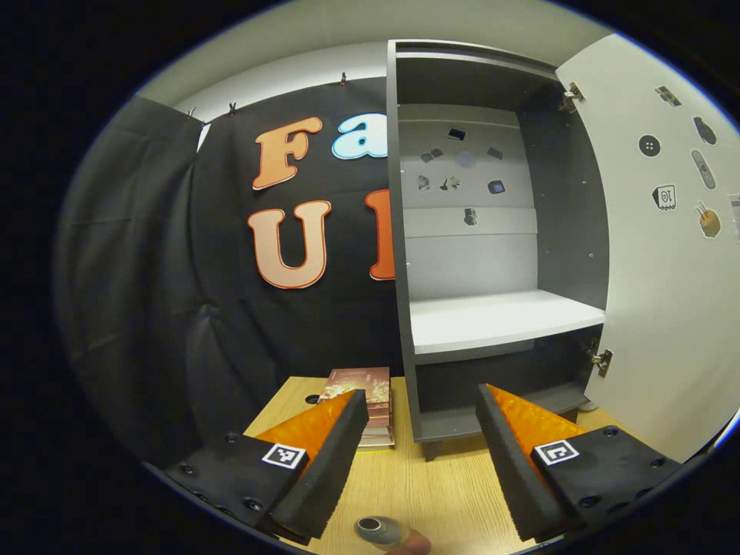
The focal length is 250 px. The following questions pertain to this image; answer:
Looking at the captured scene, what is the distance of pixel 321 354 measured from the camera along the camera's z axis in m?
0.868

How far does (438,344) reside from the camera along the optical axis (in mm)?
306

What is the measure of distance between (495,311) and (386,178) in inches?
23.40

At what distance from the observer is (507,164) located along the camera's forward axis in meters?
0.534

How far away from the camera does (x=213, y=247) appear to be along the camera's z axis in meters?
0.811

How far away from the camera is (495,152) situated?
20.98 inches

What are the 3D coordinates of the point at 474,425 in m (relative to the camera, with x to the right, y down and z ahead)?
(0.165, 0.297, 0.334)

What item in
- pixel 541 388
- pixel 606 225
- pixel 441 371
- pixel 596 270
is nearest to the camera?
pixel 606 225

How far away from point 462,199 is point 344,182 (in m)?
0.404

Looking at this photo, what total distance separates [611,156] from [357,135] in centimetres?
78.3

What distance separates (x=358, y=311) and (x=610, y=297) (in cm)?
71.2

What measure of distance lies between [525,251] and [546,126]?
0.397 metres

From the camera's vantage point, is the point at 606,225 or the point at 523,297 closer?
the point at 606,225

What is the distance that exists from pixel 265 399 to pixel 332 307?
60.4 cm

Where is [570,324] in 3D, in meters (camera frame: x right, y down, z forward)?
(0.307, 0.084, 0.289)

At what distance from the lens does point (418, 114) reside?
537mm

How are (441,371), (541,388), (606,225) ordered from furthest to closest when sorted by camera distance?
(441,371), (541,388), (606,225)

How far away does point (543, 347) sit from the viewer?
51.0 cm

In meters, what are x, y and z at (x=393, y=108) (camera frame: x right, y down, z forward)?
(0.015, -0.257, 0.260)

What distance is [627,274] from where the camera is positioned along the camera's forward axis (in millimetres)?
226

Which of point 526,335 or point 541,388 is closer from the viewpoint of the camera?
point 526,335

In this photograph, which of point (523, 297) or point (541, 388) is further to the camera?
point (523, 297)

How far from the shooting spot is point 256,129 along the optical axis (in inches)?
30.29
